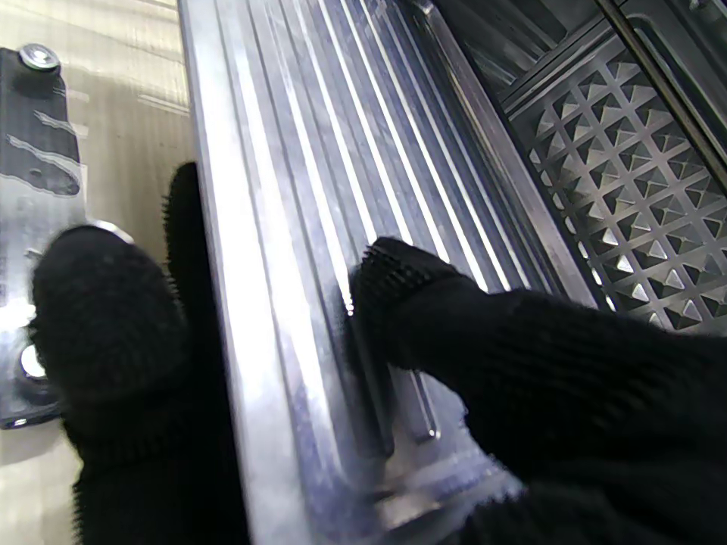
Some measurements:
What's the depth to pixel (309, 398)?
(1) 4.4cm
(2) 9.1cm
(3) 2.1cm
2
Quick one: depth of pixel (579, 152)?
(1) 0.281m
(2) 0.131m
1
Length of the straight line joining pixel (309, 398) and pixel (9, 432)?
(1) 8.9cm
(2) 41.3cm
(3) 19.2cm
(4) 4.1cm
1
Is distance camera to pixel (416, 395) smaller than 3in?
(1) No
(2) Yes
1
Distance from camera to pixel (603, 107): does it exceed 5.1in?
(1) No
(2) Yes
2
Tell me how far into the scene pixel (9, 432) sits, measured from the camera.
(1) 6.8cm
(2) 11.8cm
2
